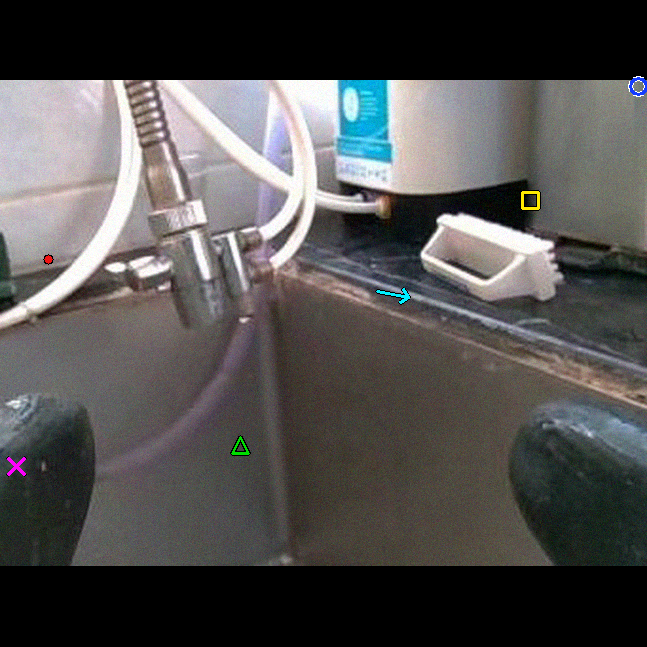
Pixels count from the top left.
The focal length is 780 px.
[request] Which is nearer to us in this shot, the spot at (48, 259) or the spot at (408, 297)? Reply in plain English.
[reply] That's the spot at (408, 297).
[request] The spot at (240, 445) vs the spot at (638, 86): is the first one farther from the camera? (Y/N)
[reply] Y
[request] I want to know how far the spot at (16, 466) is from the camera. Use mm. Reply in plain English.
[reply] Somewhere near 74 mm.
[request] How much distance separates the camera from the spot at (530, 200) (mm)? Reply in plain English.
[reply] 405 mm.
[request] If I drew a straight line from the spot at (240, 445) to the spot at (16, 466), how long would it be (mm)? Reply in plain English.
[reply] I get 409 mm.
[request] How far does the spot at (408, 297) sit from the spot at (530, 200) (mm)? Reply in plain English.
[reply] I get 98 mm.
